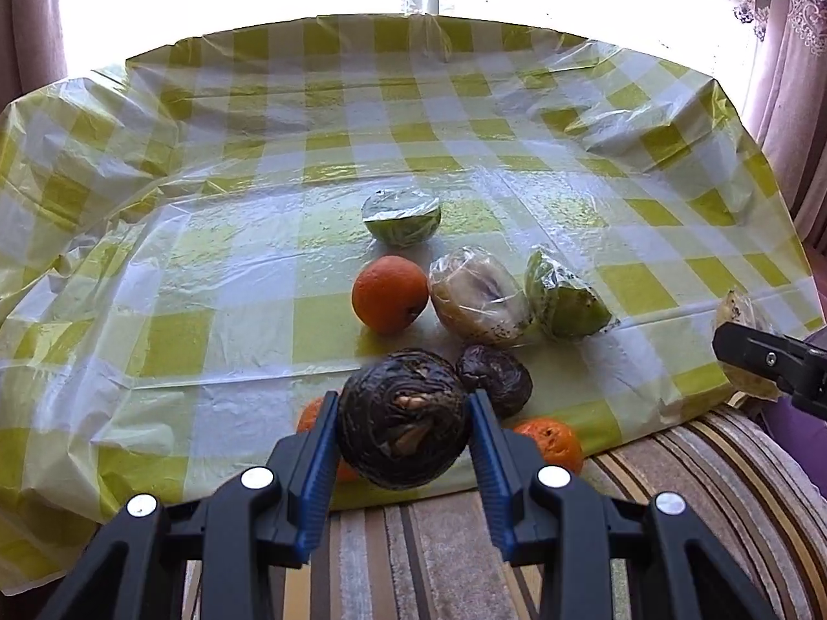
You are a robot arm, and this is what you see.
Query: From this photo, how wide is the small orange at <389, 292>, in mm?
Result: about 43 millimetres
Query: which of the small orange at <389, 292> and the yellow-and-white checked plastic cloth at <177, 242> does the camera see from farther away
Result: the yellow-and-white checked plastic cloth
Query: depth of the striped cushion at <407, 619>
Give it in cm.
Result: about 11.0 centimetres
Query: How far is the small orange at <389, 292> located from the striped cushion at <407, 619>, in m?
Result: about 0.158 metres
